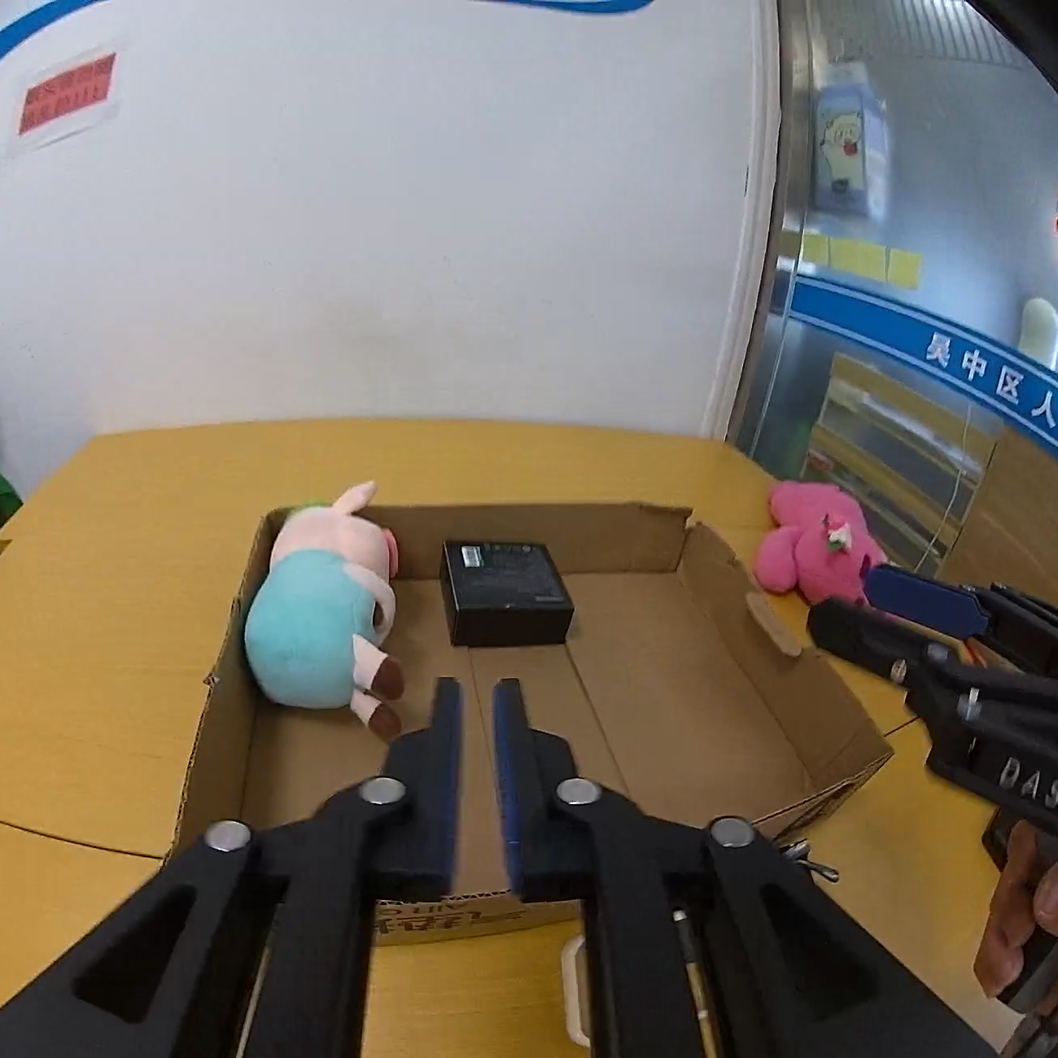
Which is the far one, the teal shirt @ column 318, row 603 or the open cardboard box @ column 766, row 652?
open cardboard box
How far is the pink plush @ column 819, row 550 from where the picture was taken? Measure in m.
0.498
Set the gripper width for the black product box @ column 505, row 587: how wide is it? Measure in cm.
10.5
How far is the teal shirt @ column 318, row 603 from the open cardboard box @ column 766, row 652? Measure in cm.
37.8
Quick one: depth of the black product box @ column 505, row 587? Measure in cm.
41.3
